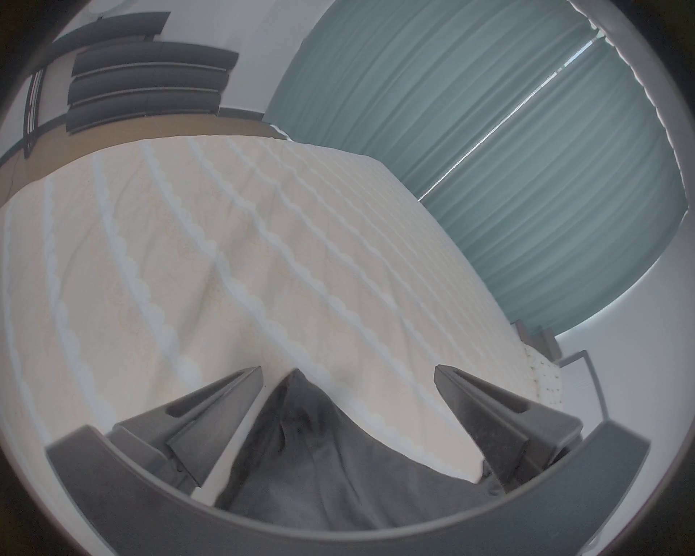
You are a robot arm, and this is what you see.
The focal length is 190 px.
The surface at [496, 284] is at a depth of 121.3 cm.
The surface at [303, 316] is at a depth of 18.4 cm.
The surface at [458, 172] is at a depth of 101.4 cm.
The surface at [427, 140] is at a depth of 100.9 cm.
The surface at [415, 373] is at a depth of 23.3 cm.
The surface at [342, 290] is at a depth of 23.6 cm.
